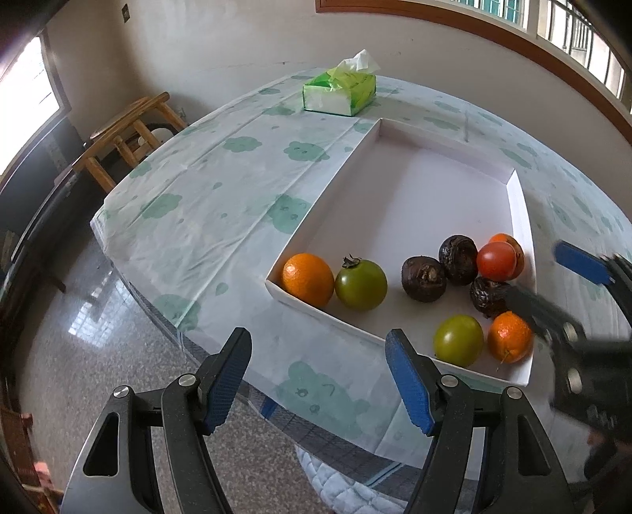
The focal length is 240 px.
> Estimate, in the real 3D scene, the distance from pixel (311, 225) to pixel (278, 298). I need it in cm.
Approximately 6.8 cm.
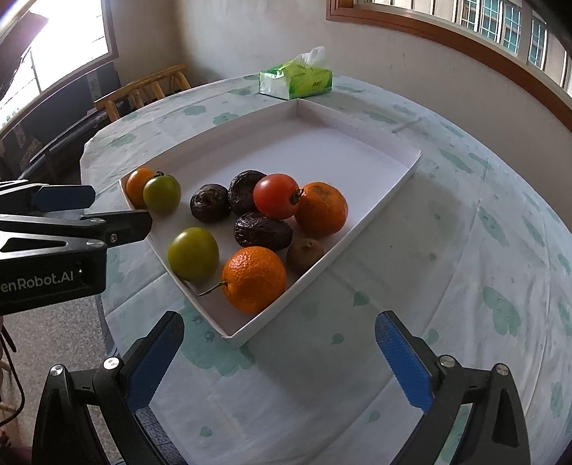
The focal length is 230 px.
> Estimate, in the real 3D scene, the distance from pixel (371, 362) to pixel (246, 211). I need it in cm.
Approximately 13.8 cm.
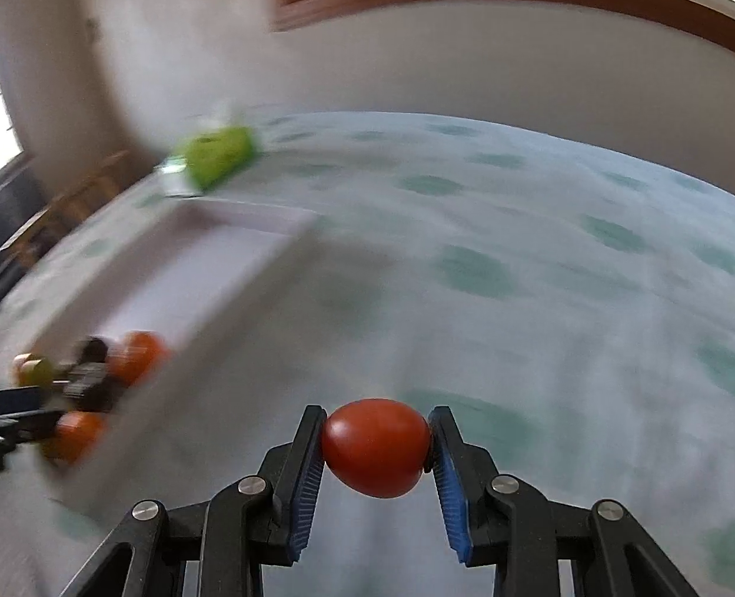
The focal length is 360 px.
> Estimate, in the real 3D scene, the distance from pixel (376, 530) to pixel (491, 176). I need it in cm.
Approximately 33.8 cm.
